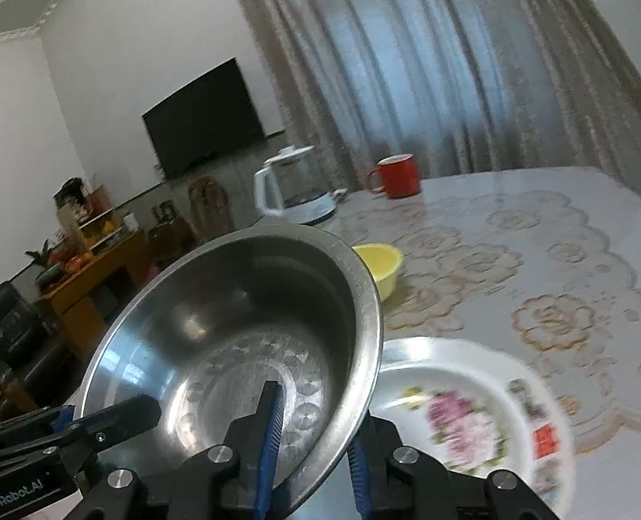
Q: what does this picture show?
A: a robot gripper with a big metal bowl in front of a table set with a few dishes and a kettle.
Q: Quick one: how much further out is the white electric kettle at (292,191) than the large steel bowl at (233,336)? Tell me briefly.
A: Roughly 543 mm.
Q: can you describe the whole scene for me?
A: a black gripper is at the bottom of the view, with a large shiny metal bowl tilted at its jaws. behind it is a table with a floral cloth holding a flowered plate, a yellow bowl, a red mug and a kettle. further back there's a wall-mounted tv, a wooden desk and long curtains over a window.
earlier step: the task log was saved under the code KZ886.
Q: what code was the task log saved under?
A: KZ886
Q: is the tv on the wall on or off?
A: it looks off, the screen is dark.
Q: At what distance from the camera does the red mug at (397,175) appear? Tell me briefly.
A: Roughly 721 mm.
